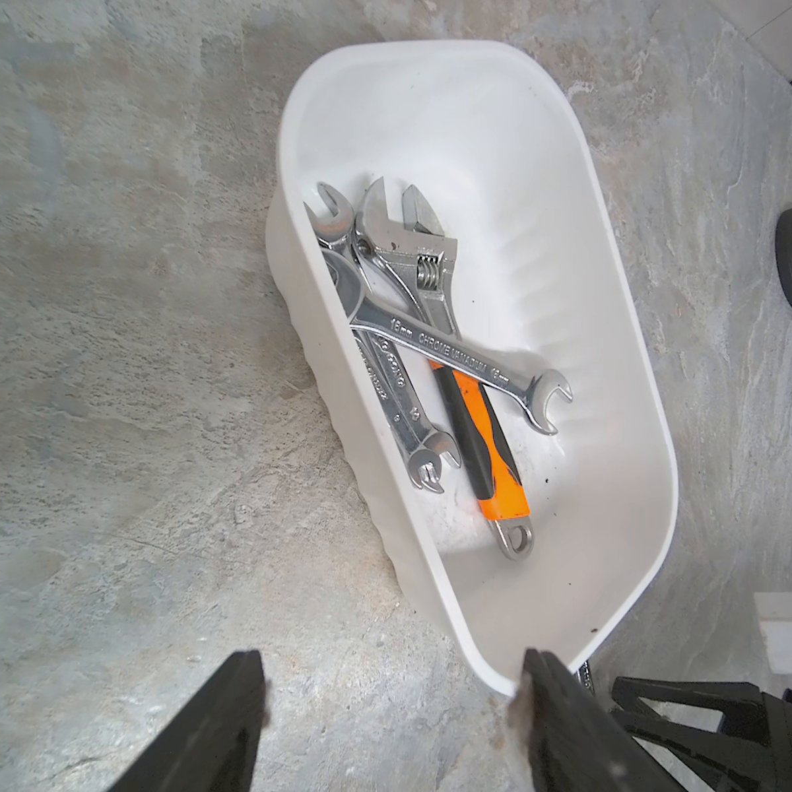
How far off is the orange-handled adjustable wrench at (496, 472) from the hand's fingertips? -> 14.9 centimetres in a straight line.
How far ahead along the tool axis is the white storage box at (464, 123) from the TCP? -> The white storage box at (464, 123): 18.7 centimetres.
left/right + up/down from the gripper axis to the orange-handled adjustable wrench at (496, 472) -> You'd move 5.2 centimetres right and 4.6 centimetres down.
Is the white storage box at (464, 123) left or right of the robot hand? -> Should be right.
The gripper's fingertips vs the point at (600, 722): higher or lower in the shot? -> In the shot, the gripper's fingertips appear higher than the point at (600, 722).
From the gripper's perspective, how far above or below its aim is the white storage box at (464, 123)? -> Approximately 10.7 centimetres up.
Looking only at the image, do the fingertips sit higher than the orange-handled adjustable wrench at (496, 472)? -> No.
